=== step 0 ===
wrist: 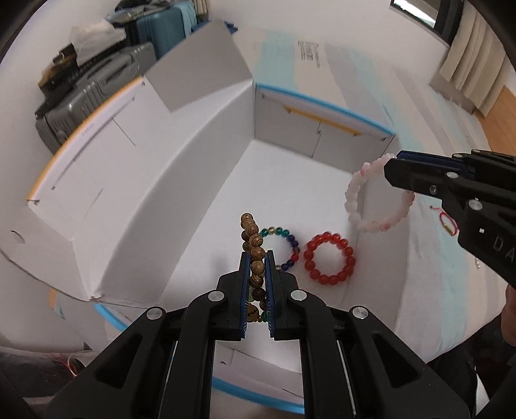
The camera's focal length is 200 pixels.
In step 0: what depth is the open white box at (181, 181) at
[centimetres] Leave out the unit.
19.5
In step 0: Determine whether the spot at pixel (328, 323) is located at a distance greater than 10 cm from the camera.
no
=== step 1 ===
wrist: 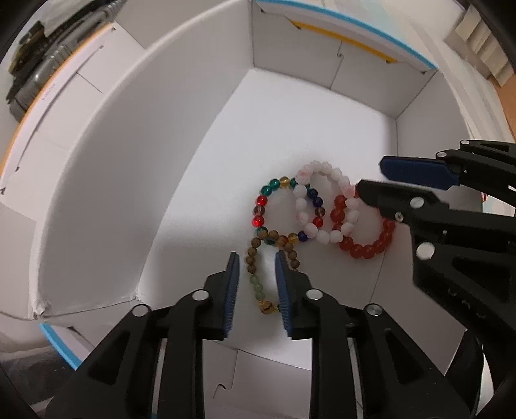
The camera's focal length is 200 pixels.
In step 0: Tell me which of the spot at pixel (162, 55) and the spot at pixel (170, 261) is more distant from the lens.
spot at pixel (162, 55)
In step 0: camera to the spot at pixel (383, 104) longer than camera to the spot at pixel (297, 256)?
yes
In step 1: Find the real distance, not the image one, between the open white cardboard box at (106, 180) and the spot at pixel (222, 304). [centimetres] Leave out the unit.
10.1
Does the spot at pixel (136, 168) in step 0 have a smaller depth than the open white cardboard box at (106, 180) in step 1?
no
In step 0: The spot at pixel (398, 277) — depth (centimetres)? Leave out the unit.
13.9
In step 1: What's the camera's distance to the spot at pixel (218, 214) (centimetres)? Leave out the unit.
18.1
